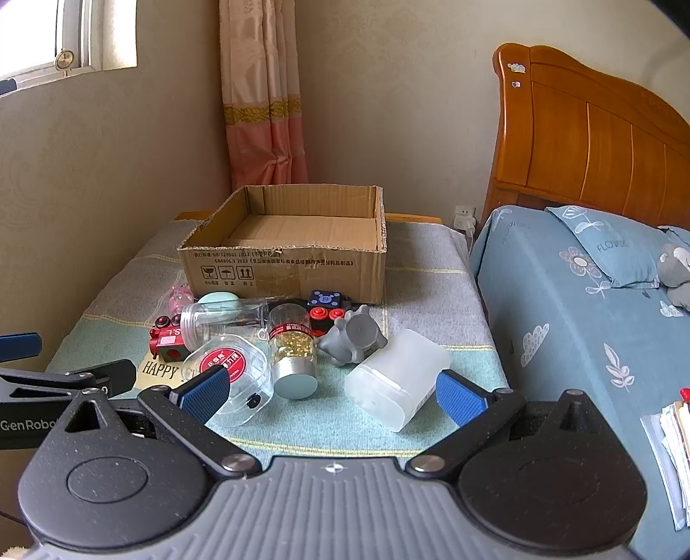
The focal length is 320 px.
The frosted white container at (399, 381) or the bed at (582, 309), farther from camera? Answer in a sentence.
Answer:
Of the frosted white container at (399, 381) and the bed at (582, 309), the one sitting further away is the bed.
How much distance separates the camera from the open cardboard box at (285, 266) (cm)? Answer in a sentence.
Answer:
The estimated depth of the open cardboard box at (285, 266) from the camera is 36.2 centimetres.
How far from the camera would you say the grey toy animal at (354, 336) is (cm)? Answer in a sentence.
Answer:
Relative to the camera, the grey toy animal at (354, 336) sits at a depth of 27.5 centimetres.
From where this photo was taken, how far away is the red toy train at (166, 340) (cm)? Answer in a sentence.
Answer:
The camera is separated from the red toy train at (166, 340) by 30.8 centimetres.
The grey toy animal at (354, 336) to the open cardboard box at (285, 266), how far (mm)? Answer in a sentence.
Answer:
Taking depth into account, the grey toy animal at (354, 336) and the open cardboard box at (285, 266) are 132 millimetres apart.
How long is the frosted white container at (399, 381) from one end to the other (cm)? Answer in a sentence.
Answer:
The estimate for the length of the frosted white container at (399, 381) is 8.9 centimetres.
